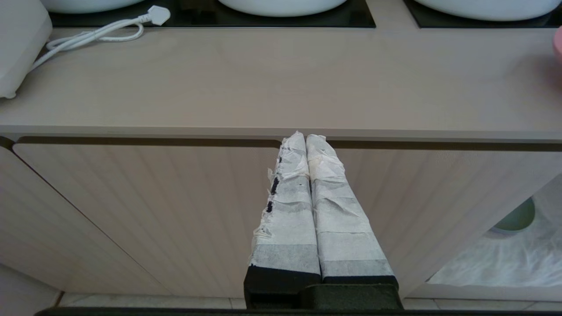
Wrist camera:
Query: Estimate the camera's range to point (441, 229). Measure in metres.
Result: 0.556 metres.
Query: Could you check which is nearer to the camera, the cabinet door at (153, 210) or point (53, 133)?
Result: Point (53, 133).
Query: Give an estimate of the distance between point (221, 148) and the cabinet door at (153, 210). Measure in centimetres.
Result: 24.1 centimetres.
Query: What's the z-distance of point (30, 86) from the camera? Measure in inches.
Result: 16.9 inches.
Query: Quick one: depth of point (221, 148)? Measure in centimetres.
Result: 39.4 centimetres.
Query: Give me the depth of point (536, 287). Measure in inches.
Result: 31.3 inches.
